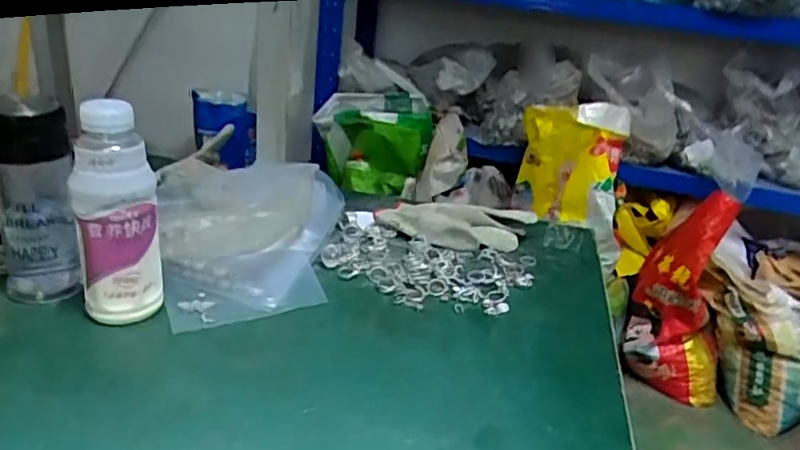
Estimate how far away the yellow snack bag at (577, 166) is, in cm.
162.8
